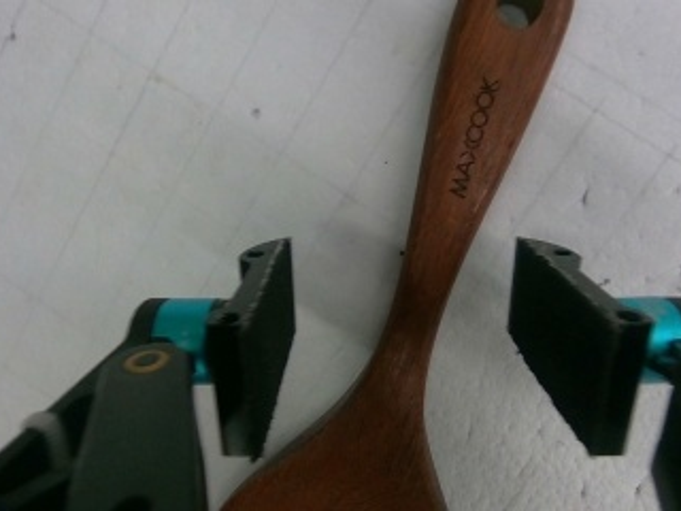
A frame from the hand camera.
What's the distance from my viewpoint to the handle located at (458,169)? -> roughly 97 mm
Work out how far the spot at pixel (15,431) is from the camera's viewpoint. -> roughly 135 mm
How far away from the viewer does the spot at pixel (324,162) sit? -> roughly 114 mm
